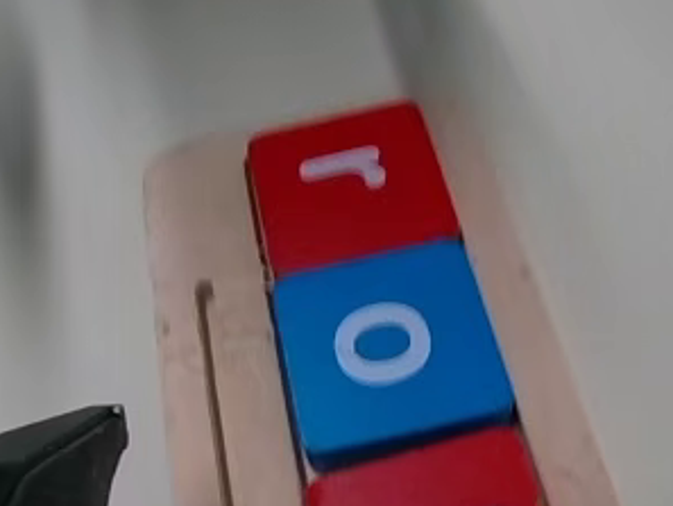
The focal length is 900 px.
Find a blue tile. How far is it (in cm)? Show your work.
Position in the image: (388, 348)
Edges: (288, 378), (489, 322)
Size in pixels = sqrt((489 - 288)^2 + (378 - 322)^2) = 209 px
Actual size ≈ 3.1 cm
Distance = focal length * actual size / size in pixels = 900 * 3.1 / 209 = 13.3 cm
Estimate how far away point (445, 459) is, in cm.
12.3
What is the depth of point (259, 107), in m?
0.171
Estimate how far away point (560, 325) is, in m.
0.142
